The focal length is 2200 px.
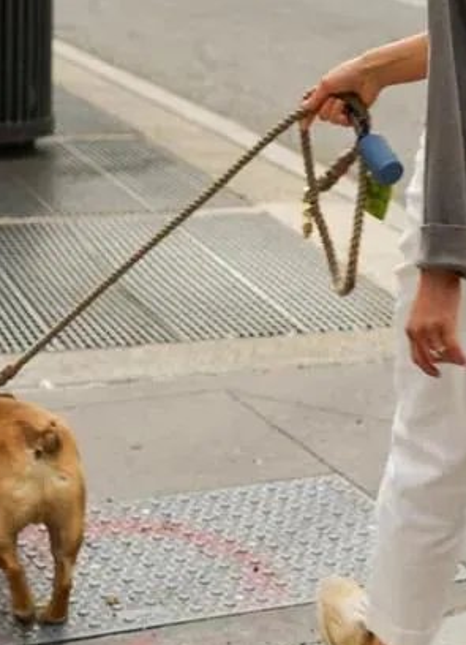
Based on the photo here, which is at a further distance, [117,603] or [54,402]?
[54,402]

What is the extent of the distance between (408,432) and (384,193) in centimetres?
49

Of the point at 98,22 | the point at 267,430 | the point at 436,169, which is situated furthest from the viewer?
the point at 98,22

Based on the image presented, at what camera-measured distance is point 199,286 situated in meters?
7.16

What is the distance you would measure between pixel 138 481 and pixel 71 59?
7.49 m

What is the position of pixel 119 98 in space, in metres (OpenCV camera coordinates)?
(-0.57, -1.11, 10.94)

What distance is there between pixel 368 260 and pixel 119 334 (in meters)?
1.21

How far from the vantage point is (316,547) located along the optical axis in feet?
16.1

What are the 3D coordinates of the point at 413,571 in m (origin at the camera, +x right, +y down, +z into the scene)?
(0.31, 0.42, 3.75)

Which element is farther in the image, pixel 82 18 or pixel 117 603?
pixel 82 18

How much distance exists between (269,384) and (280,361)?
0.27m

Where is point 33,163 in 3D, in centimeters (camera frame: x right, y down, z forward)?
(-82, -65, 906)

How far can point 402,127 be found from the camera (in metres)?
10.5

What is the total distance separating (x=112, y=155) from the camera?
9.28m

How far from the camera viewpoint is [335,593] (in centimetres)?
405

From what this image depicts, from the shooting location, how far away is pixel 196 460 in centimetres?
544

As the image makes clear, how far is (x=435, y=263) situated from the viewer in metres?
3.25

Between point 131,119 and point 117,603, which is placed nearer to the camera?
point 117,603

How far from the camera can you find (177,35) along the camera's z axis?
14035 millimetres

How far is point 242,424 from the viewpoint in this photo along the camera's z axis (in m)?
5.70

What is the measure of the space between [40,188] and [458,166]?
18.0ft

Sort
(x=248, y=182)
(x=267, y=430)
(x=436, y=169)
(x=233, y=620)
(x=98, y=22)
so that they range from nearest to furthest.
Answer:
(x=436, y=169), (x=233, y=620), (x=267, y=430), (x=248, y=182), (x=98, y=22)

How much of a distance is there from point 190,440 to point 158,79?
682cm
